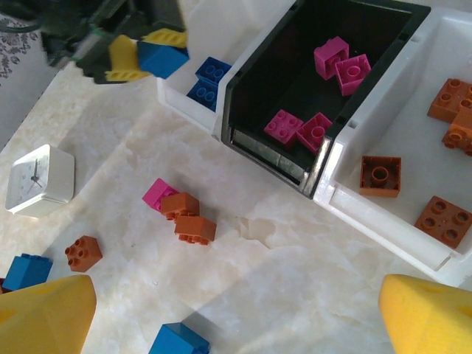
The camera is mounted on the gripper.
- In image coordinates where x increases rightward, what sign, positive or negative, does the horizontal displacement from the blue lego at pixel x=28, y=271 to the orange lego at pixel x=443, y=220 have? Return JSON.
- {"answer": "positive"}
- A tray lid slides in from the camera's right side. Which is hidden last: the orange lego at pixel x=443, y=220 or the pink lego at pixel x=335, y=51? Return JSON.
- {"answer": "the pink lego"}
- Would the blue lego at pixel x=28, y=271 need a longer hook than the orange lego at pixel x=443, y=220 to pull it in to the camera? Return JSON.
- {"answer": "yes"}
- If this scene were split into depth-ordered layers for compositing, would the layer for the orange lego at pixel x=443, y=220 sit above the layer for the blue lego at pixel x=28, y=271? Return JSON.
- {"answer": "yes"}
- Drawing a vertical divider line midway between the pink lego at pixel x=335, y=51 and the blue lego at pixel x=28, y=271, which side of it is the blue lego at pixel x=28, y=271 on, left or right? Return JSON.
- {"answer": "left"}
